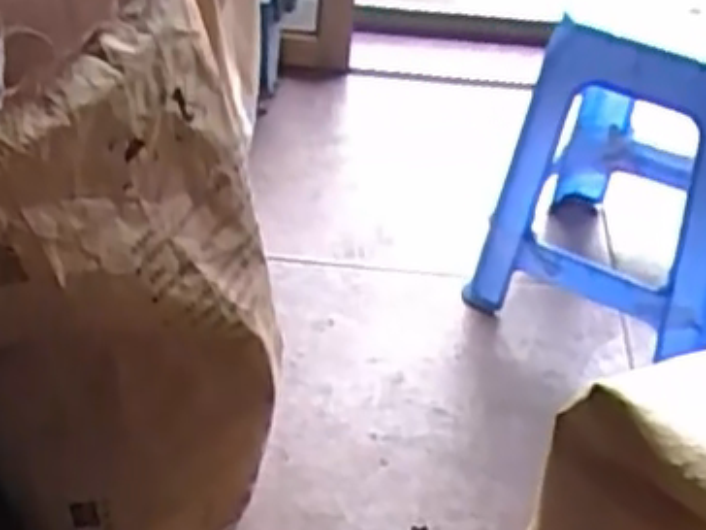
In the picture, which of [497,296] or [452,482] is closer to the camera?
[452,482]

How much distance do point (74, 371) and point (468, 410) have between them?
63.0 cm

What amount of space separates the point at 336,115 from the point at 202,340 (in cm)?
86.9

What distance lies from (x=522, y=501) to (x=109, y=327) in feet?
1.906

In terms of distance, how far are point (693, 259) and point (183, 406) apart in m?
0.827

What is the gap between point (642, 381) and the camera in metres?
1.118

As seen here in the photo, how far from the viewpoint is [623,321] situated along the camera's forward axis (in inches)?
65.96

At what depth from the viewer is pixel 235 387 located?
115.0 centimetres

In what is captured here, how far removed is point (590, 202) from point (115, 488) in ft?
3.553

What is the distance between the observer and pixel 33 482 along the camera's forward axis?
115.2 centimetres

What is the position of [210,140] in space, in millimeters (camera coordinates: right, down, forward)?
(-126, -110, 1047)

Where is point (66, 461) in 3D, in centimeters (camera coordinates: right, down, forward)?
(-27.7, 19.0, 113.4)

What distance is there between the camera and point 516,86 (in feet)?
7.114

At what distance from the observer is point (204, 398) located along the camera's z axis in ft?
3.698

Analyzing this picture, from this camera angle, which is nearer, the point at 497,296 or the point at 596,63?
the point at 596,63

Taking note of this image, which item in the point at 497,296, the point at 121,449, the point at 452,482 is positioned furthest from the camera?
the point at 497,296

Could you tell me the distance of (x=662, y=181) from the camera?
1.853 meters

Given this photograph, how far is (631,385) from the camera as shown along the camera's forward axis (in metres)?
1.137

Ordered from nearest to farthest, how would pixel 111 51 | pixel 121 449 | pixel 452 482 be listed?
pixel 111 51
pixel 121 449
pixel 452 482

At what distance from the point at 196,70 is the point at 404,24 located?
1.364 metres

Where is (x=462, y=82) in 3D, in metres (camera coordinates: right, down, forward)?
(0.197, -0.328, 2.169)

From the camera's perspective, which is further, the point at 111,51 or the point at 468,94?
the point at 468,94

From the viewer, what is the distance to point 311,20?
2.105 meters
